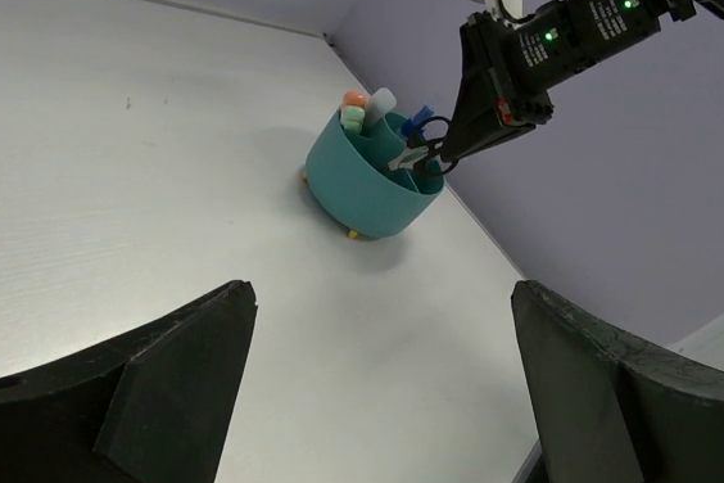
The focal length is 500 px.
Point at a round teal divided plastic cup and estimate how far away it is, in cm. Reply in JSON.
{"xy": [376, 202], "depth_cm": 52.5}
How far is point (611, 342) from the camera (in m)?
0.094
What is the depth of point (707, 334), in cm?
43.7
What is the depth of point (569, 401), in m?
0.102
